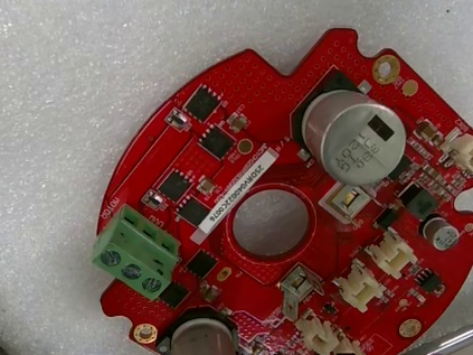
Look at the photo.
The red circuit board seen at [252, 292] to the green terminal block seen at [131, 248], how far (m)? Leave out the unit. Answer: 0.036
How wide is the green terminal block where the fingers would close on it (m)? Leave out the unit. Answer: 0.017
Which one is farther, camera-wise: the red circuit board or the green terminal block? Answer: red circuit board
